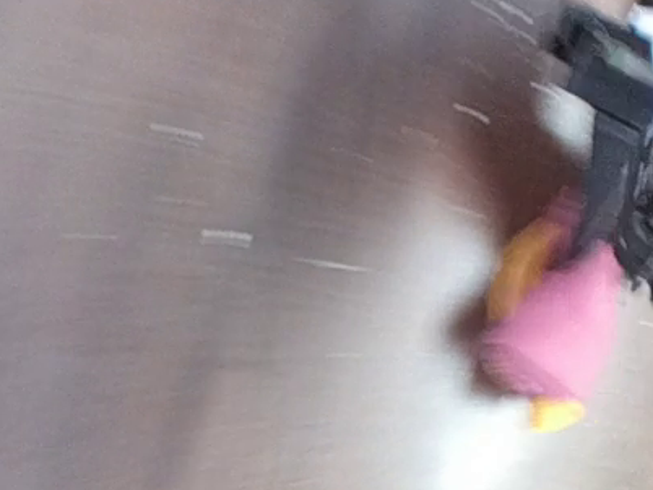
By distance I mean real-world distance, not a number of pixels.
distance the spot at (153, 13) to the spot at (247, 86) - 5 centimeters
direct distance the spot at (135, 103)–the spot at (234, 4) - 6 centimeters
the spot at (275, 270) depth estimate - 21 centimeters
range to the spot at (135, 103) - 21 centimeters
